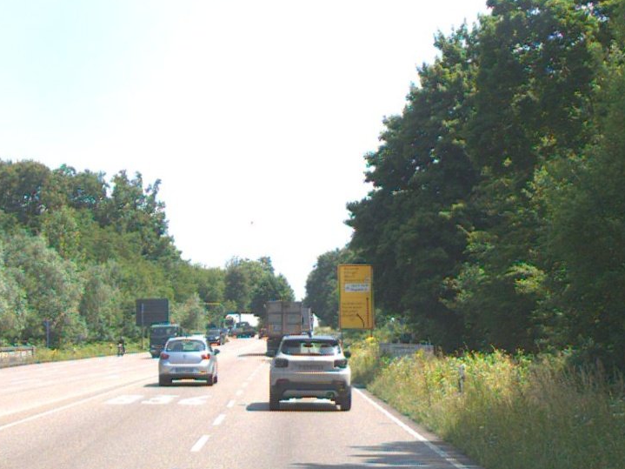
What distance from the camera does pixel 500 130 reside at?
2031 inches

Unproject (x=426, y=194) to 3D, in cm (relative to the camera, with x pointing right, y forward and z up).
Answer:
(639, 7918, 214)

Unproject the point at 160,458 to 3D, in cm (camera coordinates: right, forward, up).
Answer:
(-202, 1851, -284)

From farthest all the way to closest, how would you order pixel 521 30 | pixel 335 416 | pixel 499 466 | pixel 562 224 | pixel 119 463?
pixel 521 30, pixel 562 224, pixel 335 416, pixel 119 463, pixel 499 466

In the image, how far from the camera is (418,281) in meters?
79.3

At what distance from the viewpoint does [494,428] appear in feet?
59.5

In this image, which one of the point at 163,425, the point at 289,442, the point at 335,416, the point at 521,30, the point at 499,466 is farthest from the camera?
the point at 521,30

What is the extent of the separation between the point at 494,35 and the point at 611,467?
36.8 meters

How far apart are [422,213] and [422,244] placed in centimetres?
173

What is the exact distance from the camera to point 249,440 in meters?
21.9

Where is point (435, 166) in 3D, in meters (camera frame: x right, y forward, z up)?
(7.01, 79.80, 3.63)

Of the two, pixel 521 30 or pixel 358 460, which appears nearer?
pixel 358 460

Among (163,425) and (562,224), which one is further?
(562,224)

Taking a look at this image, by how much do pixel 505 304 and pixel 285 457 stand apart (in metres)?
43.7

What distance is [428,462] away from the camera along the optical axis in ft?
58.8

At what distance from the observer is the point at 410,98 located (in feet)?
263

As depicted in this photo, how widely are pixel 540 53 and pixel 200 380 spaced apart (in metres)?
15.0

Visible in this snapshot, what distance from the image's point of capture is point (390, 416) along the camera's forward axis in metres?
28.8

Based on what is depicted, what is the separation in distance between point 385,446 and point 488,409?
1617 mm

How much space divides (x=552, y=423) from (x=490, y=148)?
33.6 m

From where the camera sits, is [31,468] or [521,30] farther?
[521,30]

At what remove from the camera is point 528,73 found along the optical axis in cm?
5179

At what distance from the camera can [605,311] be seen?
138ft
